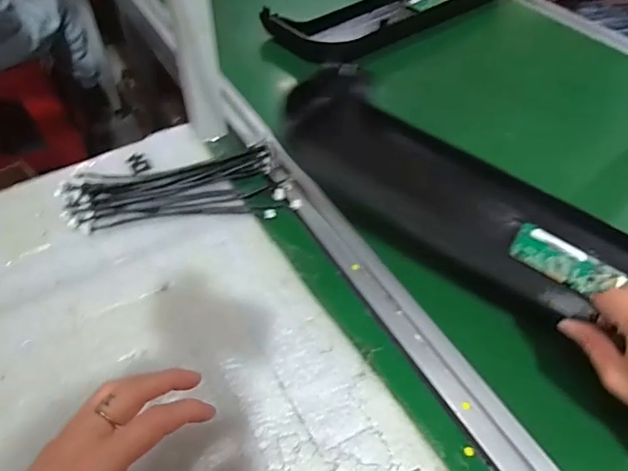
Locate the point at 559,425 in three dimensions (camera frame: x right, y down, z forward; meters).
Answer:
(0.212, 0.166, 0.420)

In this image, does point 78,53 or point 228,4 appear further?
point 78,53

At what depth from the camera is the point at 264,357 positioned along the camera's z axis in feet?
1.361

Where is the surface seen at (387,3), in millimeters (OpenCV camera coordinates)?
(141, -458, 926)

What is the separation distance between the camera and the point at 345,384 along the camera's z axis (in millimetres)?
402

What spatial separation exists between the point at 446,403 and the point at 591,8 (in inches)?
49.51

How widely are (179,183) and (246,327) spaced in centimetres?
21.1

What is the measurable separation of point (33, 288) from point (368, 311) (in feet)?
1.123

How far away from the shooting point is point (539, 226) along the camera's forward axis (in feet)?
1.556

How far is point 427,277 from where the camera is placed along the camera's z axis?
0.476 m

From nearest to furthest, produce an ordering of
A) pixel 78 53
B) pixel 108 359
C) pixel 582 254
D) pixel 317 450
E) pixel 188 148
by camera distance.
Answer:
pixel 317 450 < pixel 108 359 < pixel 582 254 < pixel 188 148 < pixel 78 53

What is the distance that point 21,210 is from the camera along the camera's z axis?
0.511 metres

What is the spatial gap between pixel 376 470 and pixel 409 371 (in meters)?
0.092

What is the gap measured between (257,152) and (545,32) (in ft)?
2.008

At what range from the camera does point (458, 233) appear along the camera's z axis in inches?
18.47

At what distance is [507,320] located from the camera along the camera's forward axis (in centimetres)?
45.4

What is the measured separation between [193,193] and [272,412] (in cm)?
28.4

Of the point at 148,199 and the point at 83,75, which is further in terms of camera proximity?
the point at 83,75

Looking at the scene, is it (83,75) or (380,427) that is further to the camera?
(83,75)

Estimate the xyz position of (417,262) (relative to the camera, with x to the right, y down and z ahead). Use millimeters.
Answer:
(104, 28, 479)

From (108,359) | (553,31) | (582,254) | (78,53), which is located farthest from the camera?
(78,53)

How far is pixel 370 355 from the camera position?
42.4 cm

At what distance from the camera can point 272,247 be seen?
0.497m
